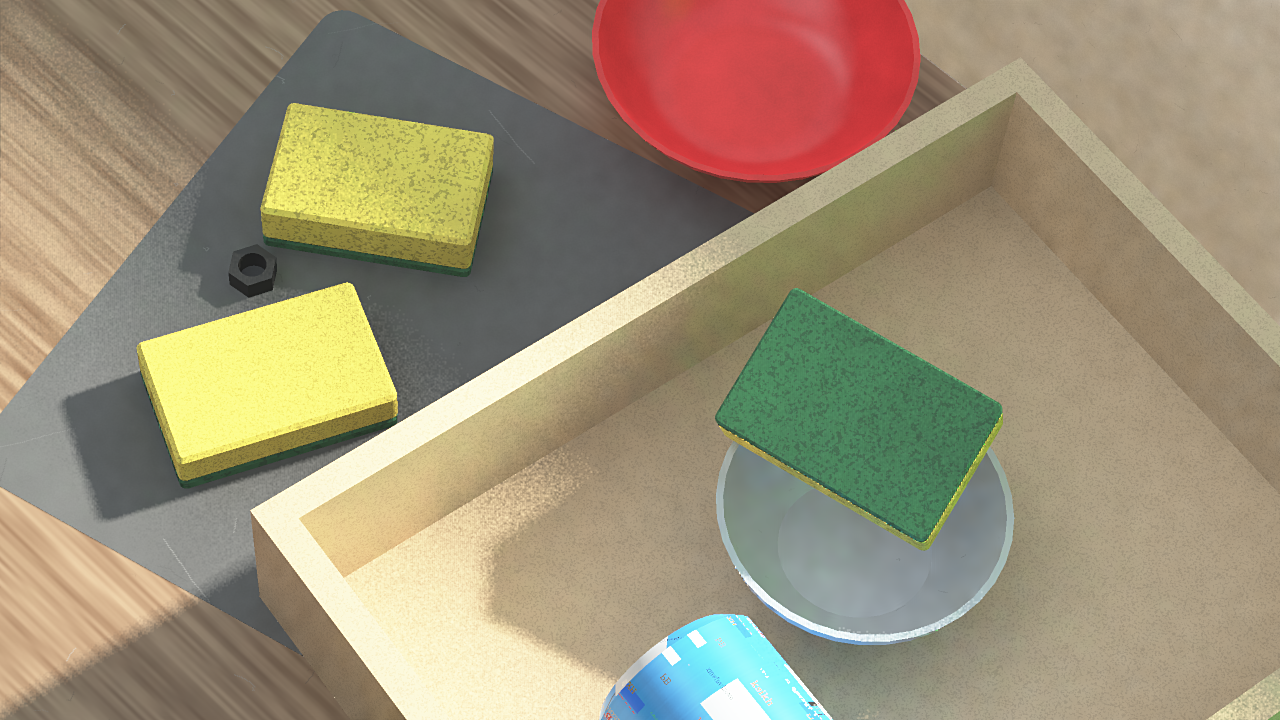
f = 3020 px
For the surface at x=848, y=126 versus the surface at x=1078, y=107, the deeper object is the surface at x=1078, y=107.
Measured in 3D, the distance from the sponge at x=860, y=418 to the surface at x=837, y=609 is 0.1 m.
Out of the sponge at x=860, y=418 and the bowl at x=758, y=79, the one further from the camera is the bowl.
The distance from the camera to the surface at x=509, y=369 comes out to 1.2 m.
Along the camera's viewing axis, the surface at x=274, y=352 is 1.3 m out.
